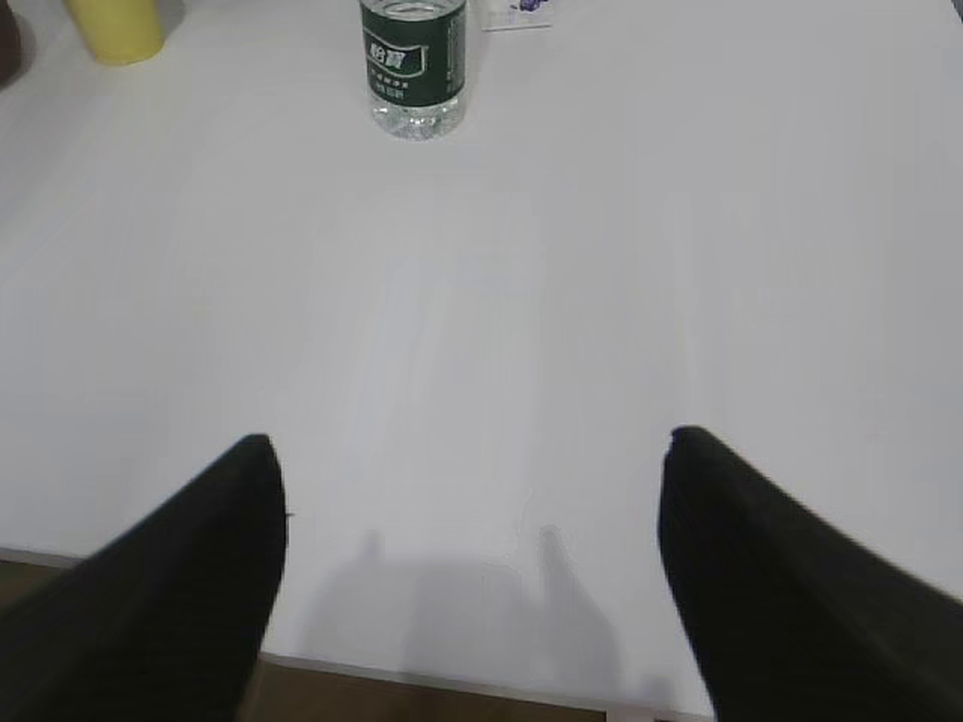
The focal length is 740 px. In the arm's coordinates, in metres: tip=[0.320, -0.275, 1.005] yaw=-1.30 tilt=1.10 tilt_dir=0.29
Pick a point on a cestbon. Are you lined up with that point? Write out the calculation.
Cestbon: at (414, 66)
Going straight down, the gripper lands at: (491, 717)
Error right in the picture ≈ -0.031 m
Error up in the picture ≈ 0.299 m
Picture right, in the arm's axes = (cos(yaw), sin(yaw)) = (cos(-1.30), sin(-1.30)) = (0.267, -0.964)
Picture up, in the arm's axes = (-sin(yaw), cos(yaw)) = (0.964, 0.267)
Move = error right × picture right + error up × picture up = -0.031 × (0.267, -0.964) + 0.299 × (0.964, 0.267) = (0.280, 0.110) m
Goal = tip + move = (0.320, -0.275) + (0.280, 0.110) = (0.600, -0.165) m
Length of the move = √(0.280² + 0.110²) = 0.301 m
Lined up (within 0.02 m)? 0.301 ≥ 0.02, so no
